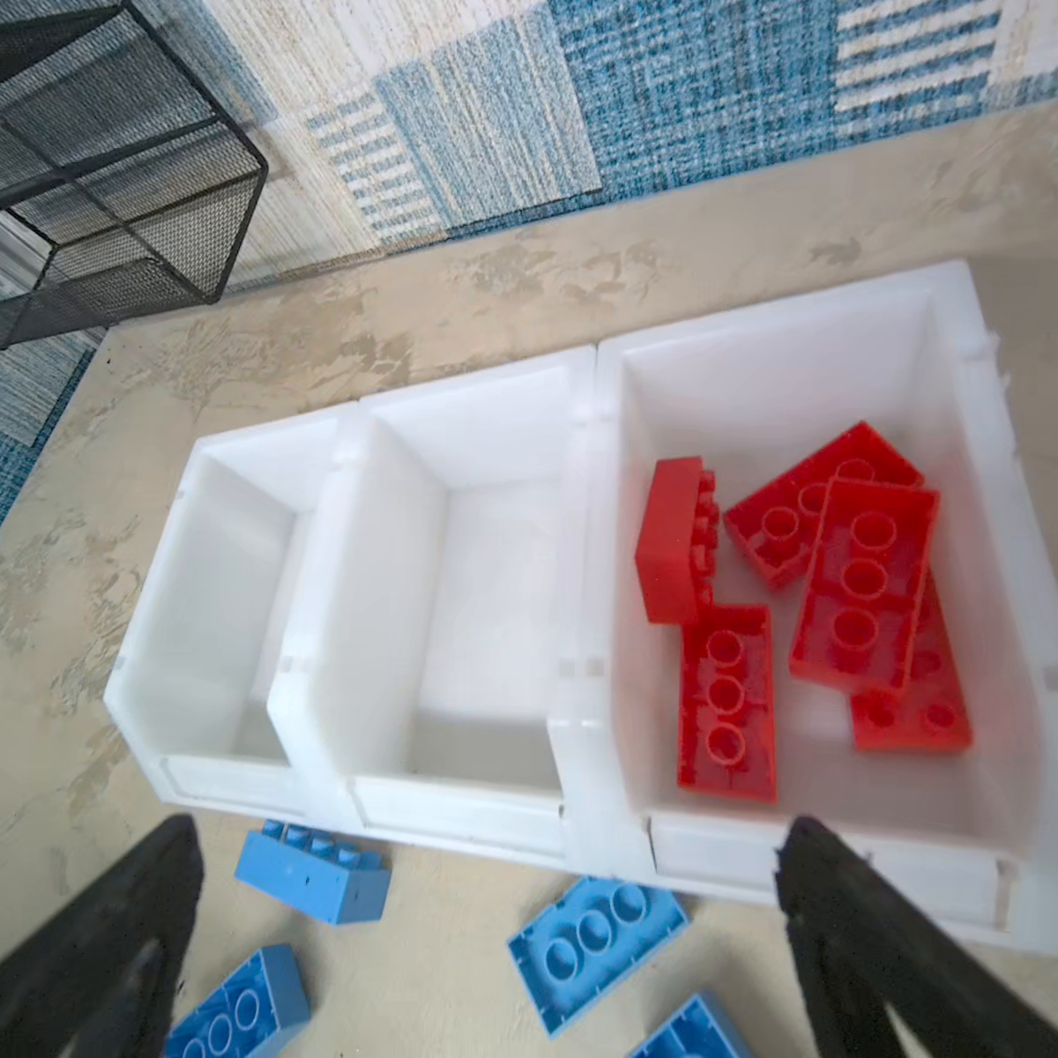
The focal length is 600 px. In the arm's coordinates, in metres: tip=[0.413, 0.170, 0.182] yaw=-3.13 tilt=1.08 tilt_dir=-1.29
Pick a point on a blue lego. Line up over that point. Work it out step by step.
Blue lego: at (610, 923)
Where the gripper would land: (663, 886)
Offset right in the image ≈ -0.026 m
Offset up in the image ≈ -0.010 m
Image right, in the arm's axes = (cos(yaw), sin(yaw)) = (cos(-3.13), sin(-3.13)) = (-1.000, -0.012)
Image up, in the arm's axes = (-sin(yaw), cos(yaw)) = (0.012, -1.000)
Move = offset right × image right + offset up × image up = -0.026 × (-1.000, -0.012) + (-0.010) × (0.012, -1.000) = (0.026, 0.010) m
New position = tip + move = (0.413, 0.170) + (0.026, 0.010) = (0.439, 0.180) m
Distance to move = √(0.026² + 0.010²) = 0.028 m
Lined up already (within 0.02 m)? 0.028 ≥ 0.02, so no
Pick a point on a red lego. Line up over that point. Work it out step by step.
Red lego: at (769, 523)
Where the gripper would land: (663, 886)
Offset right in the image ≈ 0.058 m
Offset up in the image ≈ 0.117 m
Image right, in the arm's axes = (cos(yaw), sin(yaw)) = (cos(-3.13), sin(-3.13)) = (-1.000, -0.012)
Image up, in the arm's axes = (-sin(yaw), cos(yaw)) = (0.012, -1.000)
Move = offset right × image right + offset up × image up = 0.058 × (-1.000, -0.012) + 0.117 × (0.012, -1.000) = (-0.057, -0.118) m
New position = tip + move = (0.413, 0.170) + (-0.057, -0.118) = (0.356, 0.052) m
Distance to move = √((-0.057)² + (-0.118)²) = 0.131 m
Lined up already (within 0.02 m)? 0.131 ≥ 0.02, so no
